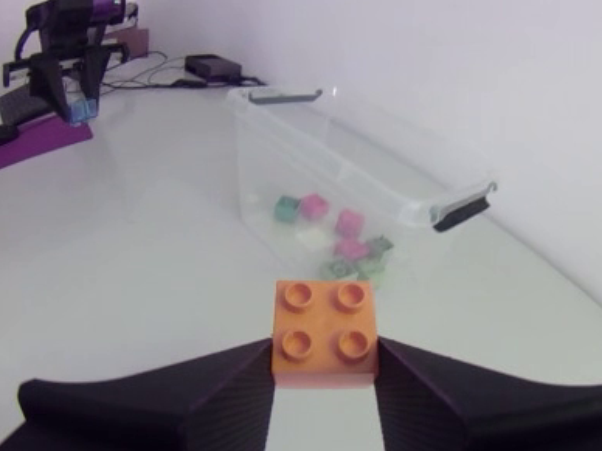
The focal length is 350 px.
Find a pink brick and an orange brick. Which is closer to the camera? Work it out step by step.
Pink brick: at (315, 206), depth ≈ 32.6 cm
Orange brick: at (325, 338), depth ≈ 10.2 cm
Depths: 10.2 < 32.6
Closer to the camera: orange brick
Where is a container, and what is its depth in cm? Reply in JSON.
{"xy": [356, 203], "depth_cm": 28.0}
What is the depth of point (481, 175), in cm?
35.7
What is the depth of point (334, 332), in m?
0.10
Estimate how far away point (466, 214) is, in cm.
29.7
